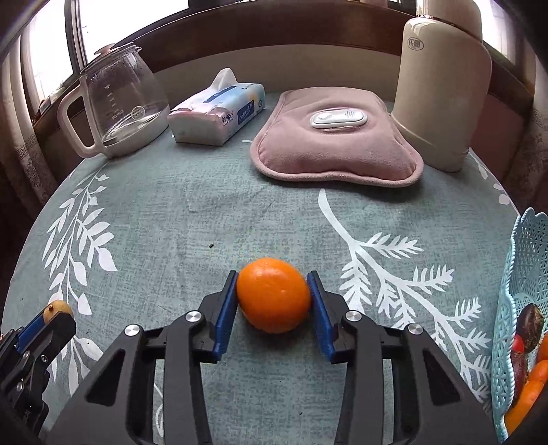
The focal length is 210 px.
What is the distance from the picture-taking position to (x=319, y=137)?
0.182 metres

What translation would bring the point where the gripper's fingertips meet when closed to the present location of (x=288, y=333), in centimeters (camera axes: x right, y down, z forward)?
(0.8, 2.6, -2.0)

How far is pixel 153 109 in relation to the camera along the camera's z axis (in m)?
0.272

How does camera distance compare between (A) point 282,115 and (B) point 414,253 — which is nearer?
(B) point 414,253

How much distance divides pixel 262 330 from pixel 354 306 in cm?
5.6

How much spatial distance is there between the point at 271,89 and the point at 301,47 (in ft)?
0.385

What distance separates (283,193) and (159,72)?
1.525 ft

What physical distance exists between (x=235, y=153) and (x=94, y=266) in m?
0.194

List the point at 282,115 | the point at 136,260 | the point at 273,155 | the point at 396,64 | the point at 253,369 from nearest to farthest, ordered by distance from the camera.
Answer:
the point at 253,369
the point at 136,260
the point at 273,155
the point at 282,115
the point at 396,64

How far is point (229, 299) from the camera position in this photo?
95 mm

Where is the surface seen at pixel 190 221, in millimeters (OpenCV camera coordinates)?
(-68, -3, 168)

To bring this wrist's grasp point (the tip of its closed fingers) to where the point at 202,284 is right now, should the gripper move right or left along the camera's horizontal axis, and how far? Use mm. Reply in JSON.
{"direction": "left", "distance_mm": 48}

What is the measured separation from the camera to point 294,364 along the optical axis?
9.7 cm

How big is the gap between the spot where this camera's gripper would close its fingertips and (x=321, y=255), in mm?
36

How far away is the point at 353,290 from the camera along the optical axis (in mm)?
120

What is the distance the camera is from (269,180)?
18.6cm

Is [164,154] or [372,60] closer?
[164,154]

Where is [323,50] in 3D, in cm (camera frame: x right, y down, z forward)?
(10.3, -35.0, 30.4)

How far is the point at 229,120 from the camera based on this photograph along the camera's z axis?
0.773 ft

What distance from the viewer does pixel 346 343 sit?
0.066 meters

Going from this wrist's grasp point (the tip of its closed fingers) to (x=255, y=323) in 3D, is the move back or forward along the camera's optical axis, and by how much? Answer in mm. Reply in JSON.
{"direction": "back", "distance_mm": 29}

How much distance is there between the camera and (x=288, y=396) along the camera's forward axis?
8.5cm

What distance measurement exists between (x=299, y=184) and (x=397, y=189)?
91 mm

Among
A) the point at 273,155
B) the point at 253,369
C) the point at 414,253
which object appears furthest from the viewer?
the point at 273,155

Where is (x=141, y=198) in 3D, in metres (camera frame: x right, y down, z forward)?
(-0.140, -0.028, 0.193)

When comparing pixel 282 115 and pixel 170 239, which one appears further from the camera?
pixel 282 115

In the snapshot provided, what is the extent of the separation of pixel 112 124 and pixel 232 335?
1.251 ft
